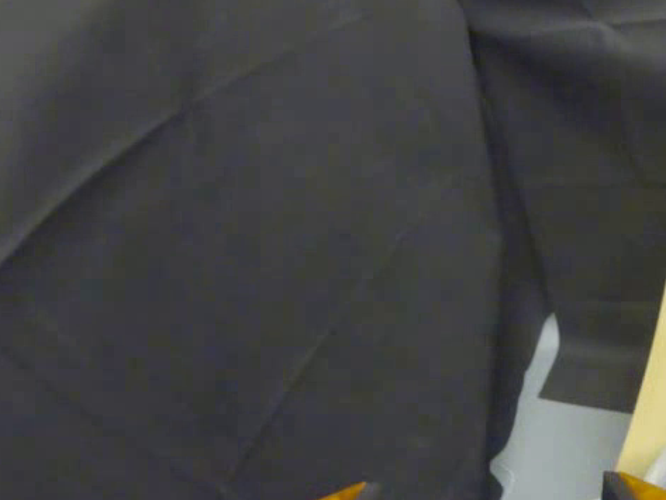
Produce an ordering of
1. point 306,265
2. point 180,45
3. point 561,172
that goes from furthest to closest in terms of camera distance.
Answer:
point 561,172 > point 306,265 > point 180,45

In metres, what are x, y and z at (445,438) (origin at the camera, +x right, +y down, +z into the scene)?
(0.218, 0.452, 0.851)

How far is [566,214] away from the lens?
1.00 meters

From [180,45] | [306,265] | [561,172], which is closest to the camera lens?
[180,45]

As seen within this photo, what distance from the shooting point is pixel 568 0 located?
0.70 metres

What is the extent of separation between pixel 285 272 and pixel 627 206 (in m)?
0.76

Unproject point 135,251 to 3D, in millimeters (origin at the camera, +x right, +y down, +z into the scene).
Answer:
(-241, -5, 508)

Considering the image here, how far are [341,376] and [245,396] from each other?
178 mm

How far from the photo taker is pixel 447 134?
2.963 ft

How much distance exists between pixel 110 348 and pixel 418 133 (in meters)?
0.68

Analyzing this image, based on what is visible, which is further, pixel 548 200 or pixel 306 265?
pixel 548 200

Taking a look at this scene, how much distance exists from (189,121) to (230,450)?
48.6 cm

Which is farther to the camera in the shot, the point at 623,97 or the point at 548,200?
the point at 548,200

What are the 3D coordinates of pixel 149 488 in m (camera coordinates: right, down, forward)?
(-0.262, 0.314, 0.465)

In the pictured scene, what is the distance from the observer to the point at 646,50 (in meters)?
0.63

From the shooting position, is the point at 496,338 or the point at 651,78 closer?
the point at 651,78

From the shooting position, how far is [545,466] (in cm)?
94.9

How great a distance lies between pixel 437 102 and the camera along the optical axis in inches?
34.82

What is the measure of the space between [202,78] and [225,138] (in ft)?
0.35

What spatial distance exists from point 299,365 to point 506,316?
65.2 centimetres

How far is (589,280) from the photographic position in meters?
1.05

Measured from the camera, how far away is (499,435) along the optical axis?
1.04 m

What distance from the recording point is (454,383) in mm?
887
